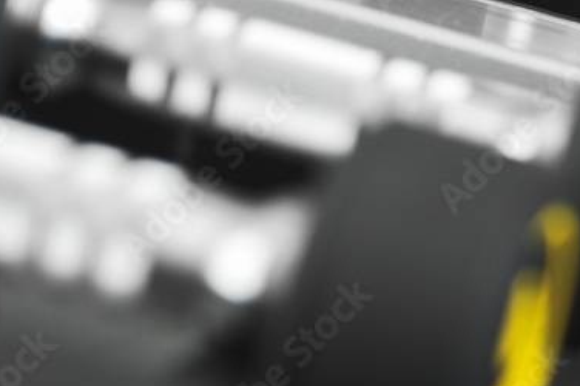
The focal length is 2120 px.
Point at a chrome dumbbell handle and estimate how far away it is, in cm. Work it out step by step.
Position in the image: (256, 68)
Edge pixels: (6, 8), (566, 138)
Apparent size = sqrt((566 - 6)^2 + (138 - 8)^2) = 575 px
Actual size ≈ 15.4 cm
Depth = focal length * actual size / apparent size = 2120 * 15.4 / 575 = 56.8 cm
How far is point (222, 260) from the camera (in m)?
0.478
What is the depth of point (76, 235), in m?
0.495
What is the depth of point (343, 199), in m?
0.462
